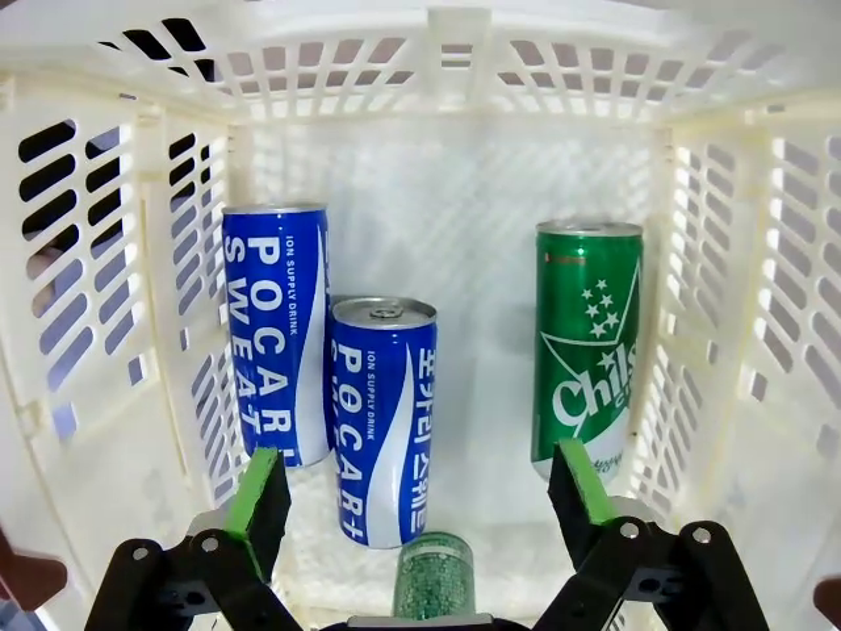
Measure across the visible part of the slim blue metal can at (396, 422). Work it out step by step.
Real span ~ 4.6 cm
Opposite edges: (335, 420), (431, 424)
Span in pixels = sqrt((431 - 335)**2 + (424 - 420)**2) = 96 px
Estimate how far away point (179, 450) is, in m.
0.19
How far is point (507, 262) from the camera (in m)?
0.25
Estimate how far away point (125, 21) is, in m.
0.08
